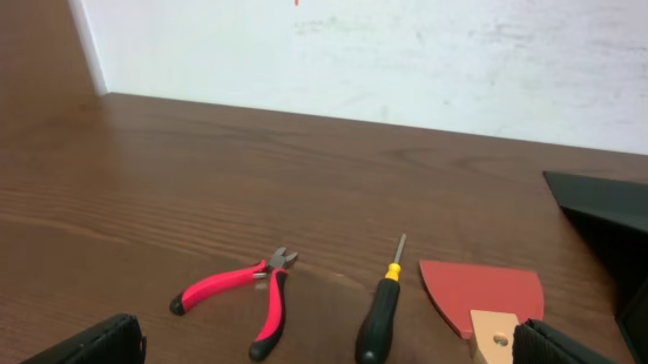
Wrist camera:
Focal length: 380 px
- Gripper fingertips — closer to the red-bladed scraper or the black screwdriver?
- The black screwdriver.
